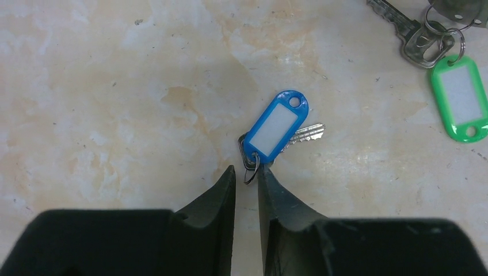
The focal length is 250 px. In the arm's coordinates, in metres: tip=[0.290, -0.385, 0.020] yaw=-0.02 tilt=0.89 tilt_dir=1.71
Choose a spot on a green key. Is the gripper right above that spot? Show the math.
Green key: at (454, 86)
Spot straight below the gripper: (249, 169)
Gap right in the image ≈ 0.113 m
Gap up in the image ≈ 0.047 m
Image right, in the arm's axes = (cos(yaw), sin(yaw)) = (cos(-0.02), sin(-0.02)) = (1.000, -0.020)
Image up, in the arm's axes = (-sin(yaw), cos(yaw)) = (0.020, 1.000)
Move = gap right × image right + gap up × image up = 0.113 × (1.000, -0.020) + 0.047 × (0.020, 1.000) = (0.114, 0.045) m
Goal = tip + move = (0.290, -0.385) + (0.114, 0.045) = (0.404, -0.340) m
Distance to move = √(0.114² + 0.045²) = 0.123 m
Lined up (within 0.02 m)? 0.123 ≥ 0.02, so no
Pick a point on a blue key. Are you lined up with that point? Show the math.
Blue key: at (276, 129)
Spot straight below the gripper: (249, 169)
Gap right in the image ≈ 0.017 m
Gap up in the image ≈ 0.024 m
Image right, in the arm's axes = (cos(yaw), sin(yaw)) = (cos(-0.02), sin(-0.02)) = (1.000, -0.020)
Image up, in the arm's axes = (-sin(yaw), cos(yaw)) = (0.020, 1.000)
Move = gap right × image right + gap up × image up = 0.017 × (1.000, -0.020) + 0.024 × (0.020, 1.000) = (0.017, 0.024) m
Goal = tip + move = (0.290, -0.385) + (0.017, 0.024) = (0.307, -0.361) m
Distance to move = √(0.017² + 0.024²) = 0.029 m
Lined up (within 0.02 m)? 0.029 ≥ 0.02, so no
